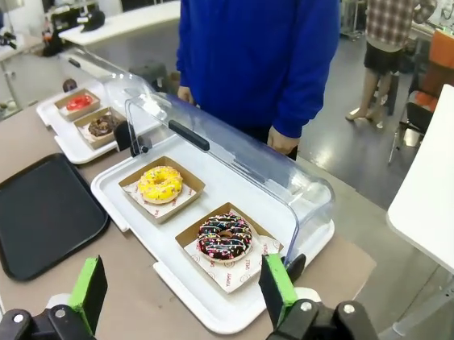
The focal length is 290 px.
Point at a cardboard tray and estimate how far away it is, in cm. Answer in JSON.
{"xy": [190, 180], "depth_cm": 60.6}
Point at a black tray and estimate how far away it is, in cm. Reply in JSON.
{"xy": [45, 213], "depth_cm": 59.6}
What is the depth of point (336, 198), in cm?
161.9
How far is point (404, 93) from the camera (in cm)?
263.2
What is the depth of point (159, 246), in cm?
51.7
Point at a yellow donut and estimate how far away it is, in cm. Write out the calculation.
Location: (160, 184)
Edge pixels: (141, 194), (180, 176)
Size in the image = √((180 - 141)² + (194 - 176)²) = 43 px
True size ≈ 8.7 cm
Depth = focal length × true size / size in the image = 290 × 8.7 / 43 = 58.7 cm
